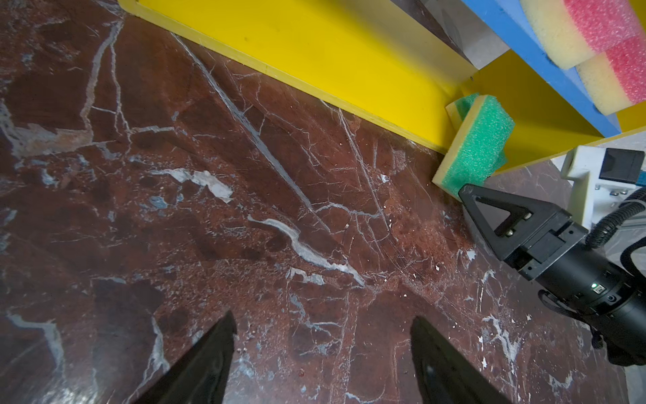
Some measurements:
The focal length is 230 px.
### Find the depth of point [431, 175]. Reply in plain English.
The depth is 31.4 cm.

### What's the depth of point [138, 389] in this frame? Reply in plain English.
Point [138, 389] sits about 13.4 cm away.

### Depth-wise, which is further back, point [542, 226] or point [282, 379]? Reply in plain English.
Farther: point [542, 226]

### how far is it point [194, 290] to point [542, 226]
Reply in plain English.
That's roughly 30.6 cm.

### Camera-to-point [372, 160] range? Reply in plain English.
It's roughly 26.6 cm from the lens.

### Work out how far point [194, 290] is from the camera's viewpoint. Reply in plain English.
That's 15.7 cm.

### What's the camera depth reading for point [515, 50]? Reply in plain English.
17.9 cm or so.

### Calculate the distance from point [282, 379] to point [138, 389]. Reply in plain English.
The distance is about 9.1 cm.

